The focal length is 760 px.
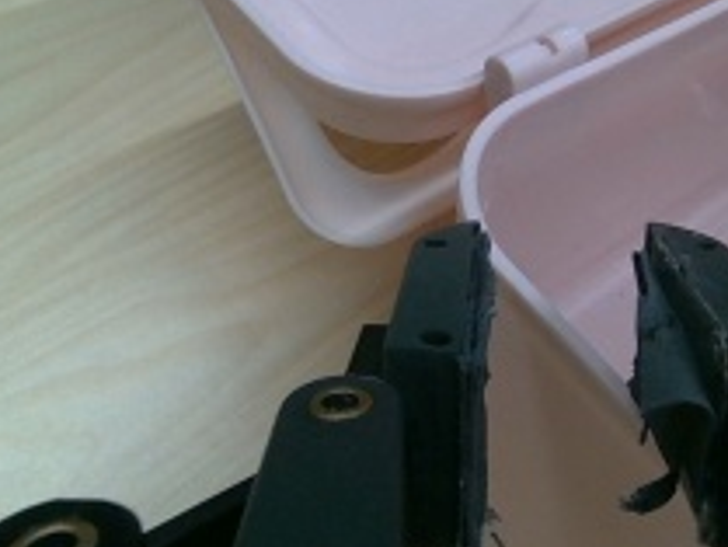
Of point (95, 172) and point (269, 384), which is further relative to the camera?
point (95, 172)

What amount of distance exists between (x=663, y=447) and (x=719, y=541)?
11 mm

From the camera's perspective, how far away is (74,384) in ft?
0.779

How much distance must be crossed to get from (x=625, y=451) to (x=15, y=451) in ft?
0.610

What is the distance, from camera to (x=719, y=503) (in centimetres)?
7.5

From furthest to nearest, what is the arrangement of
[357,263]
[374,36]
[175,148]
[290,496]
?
[175,148] > [357,263] > [374,36] > [290,496]

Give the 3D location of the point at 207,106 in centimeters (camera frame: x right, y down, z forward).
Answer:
(-5.6, -6.2, 29.3)

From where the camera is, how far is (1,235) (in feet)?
0.858

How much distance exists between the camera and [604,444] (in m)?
0.098

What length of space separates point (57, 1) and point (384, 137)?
0.204m

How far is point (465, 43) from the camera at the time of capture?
18.6 cm

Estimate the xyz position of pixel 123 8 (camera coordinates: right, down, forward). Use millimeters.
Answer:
(-93, -105, 317)

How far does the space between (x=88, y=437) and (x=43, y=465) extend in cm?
1.3

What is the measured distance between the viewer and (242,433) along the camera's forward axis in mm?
232

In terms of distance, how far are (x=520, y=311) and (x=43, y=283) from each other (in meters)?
0.193

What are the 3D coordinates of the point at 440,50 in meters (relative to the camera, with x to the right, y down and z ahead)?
(0.019, -0.055, 0.184)

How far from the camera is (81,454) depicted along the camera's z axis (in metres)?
0.227

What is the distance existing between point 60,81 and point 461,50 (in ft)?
0.571

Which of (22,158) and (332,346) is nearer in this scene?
(332,346)

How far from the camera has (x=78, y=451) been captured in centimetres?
22.8

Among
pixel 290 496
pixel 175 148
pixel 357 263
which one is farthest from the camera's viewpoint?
pixel 175 148

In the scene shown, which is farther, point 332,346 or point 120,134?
point 120,134

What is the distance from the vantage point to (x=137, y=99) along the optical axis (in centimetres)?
29.3
